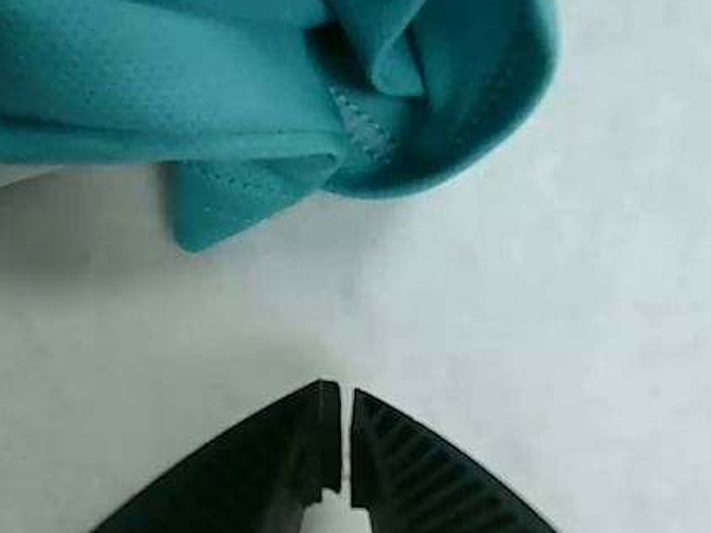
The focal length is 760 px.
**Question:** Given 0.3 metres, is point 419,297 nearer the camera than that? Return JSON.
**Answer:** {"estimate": true}

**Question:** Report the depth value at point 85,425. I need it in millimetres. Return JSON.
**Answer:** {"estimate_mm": 142}

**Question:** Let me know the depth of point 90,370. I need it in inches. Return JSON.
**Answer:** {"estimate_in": 5.6}

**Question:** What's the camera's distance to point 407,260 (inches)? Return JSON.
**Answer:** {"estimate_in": 5.6}

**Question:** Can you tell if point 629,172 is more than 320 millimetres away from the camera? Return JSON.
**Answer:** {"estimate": false}

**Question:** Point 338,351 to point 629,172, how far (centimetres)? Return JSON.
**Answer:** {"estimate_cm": 6.5}

